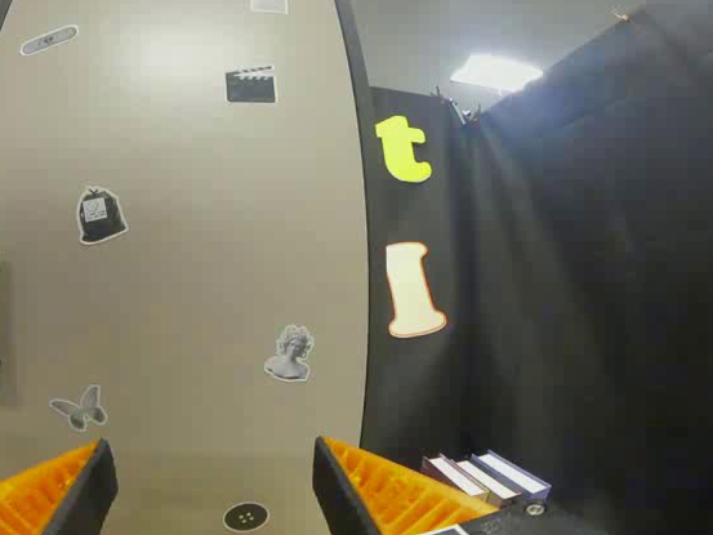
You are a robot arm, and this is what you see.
1. Estimate the distance between the camera and the point at column 107, row 62. Use centimetres.
roughly 27.1 cm
2. does the point at column 163, row 182 sit closer to the lens than the point at column 365, row 418 does
(yes/no)
yes
3. depth from camera for the point at column 281, row 491
Use centimetres.
roughly 31.2 cm
